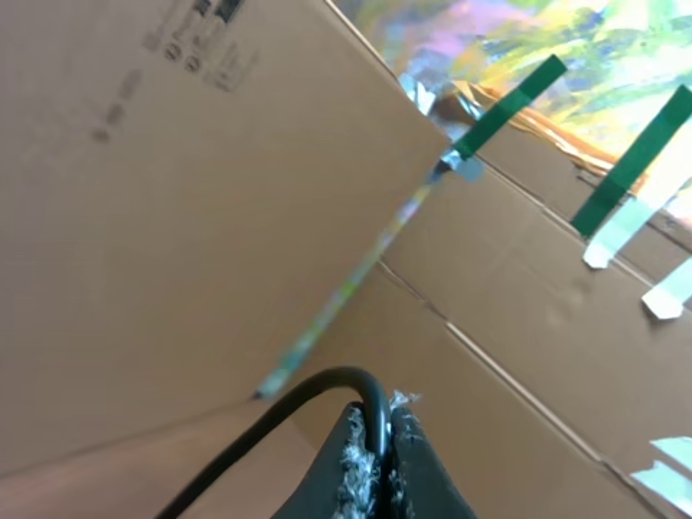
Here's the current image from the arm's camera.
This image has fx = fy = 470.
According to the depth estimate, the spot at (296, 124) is 61.1 cm from the camera.
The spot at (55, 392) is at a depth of 64.2 cm.
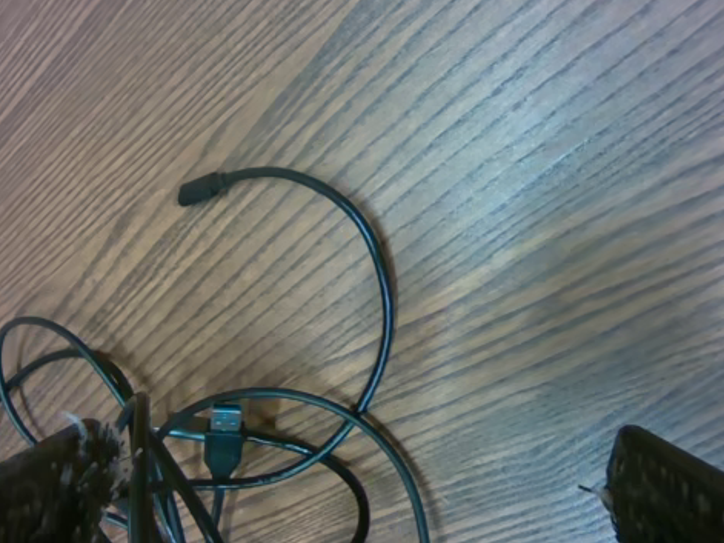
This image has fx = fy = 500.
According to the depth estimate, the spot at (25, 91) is 28.0 cm from the camera.
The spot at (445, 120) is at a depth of 19.9 cm.
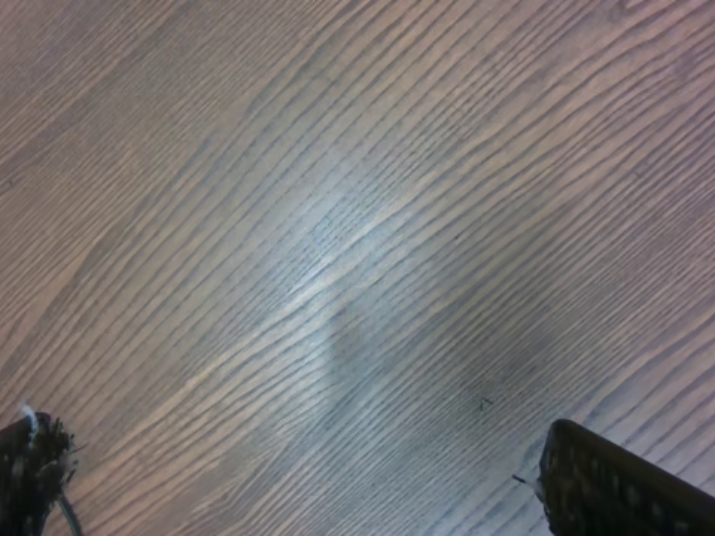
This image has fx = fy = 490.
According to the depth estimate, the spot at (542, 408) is 30.1 cm from the camera.
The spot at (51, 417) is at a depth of 32.6 cm.
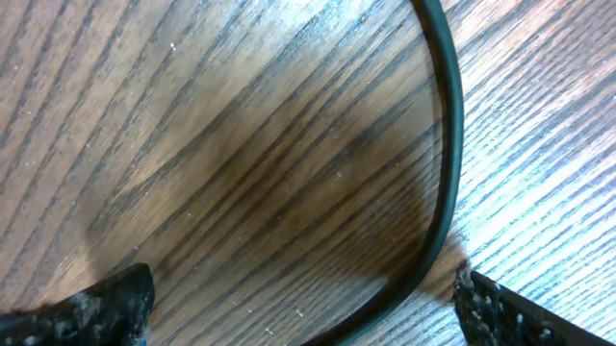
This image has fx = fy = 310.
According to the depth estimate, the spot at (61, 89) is 8.6 cm from the camera.
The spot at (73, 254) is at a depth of 10.1 cm.
